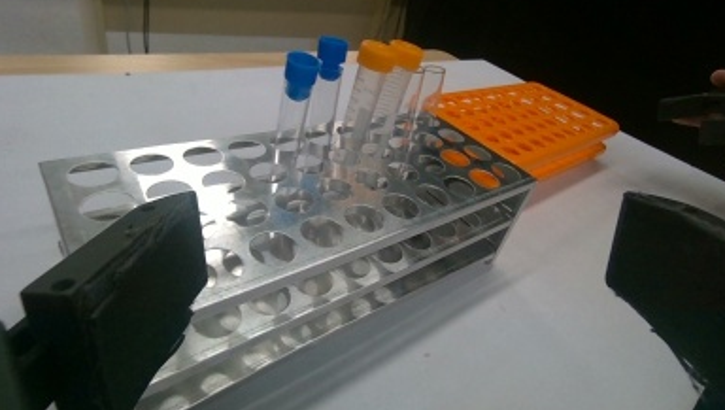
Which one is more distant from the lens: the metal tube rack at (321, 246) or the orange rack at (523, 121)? The orange rack
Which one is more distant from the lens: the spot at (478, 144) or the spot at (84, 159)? The spot at (478, 144)
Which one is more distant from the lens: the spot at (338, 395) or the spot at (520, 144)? The spot at (520, 144)
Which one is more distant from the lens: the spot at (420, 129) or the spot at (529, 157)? The spot at (529, 157)
